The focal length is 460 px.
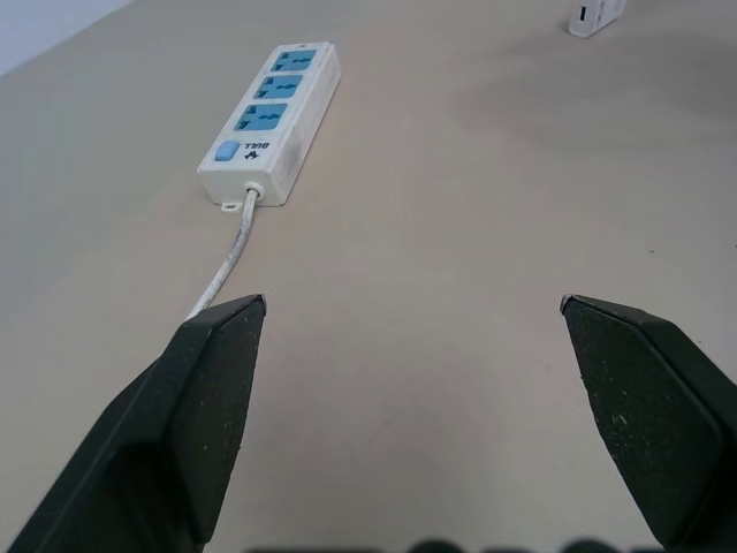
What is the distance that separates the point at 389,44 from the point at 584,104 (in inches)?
7.67

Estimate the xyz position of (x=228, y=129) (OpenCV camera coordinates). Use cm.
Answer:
(-9.7, -10.3, 31.3)

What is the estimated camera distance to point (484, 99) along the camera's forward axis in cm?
35.4

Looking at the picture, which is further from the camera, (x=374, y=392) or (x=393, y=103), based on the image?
(x=393, y=103)

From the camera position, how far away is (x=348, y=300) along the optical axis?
25.3cm

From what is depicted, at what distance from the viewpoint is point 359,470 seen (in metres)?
0.182

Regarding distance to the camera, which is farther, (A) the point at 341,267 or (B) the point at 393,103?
(B) the point at 393,103

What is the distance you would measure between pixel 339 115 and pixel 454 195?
0.137m

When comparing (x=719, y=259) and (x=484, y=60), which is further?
(x=484, y=60)

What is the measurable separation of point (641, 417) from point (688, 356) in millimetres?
13

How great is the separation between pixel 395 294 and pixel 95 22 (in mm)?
617

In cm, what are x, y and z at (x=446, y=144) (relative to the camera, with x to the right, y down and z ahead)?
(5.6, -9.7, 32.8)

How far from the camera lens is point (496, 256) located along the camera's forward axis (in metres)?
0.257

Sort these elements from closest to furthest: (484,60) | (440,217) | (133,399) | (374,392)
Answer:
(133,399) → (374,392) → (440,217) → (484,60)

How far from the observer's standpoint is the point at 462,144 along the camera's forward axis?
1.066ft

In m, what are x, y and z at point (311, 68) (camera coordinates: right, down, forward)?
(-0.045, -0.166, 0.358)

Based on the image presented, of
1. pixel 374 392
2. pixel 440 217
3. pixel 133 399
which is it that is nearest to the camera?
pixel 133 399

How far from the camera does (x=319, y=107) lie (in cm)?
36.1

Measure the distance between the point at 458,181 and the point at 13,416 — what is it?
0.953 feet

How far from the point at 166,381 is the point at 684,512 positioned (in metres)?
0.076

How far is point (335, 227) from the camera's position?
292mm

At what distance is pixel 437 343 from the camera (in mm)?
224

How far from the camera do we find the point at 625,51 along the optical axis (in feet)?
1.196
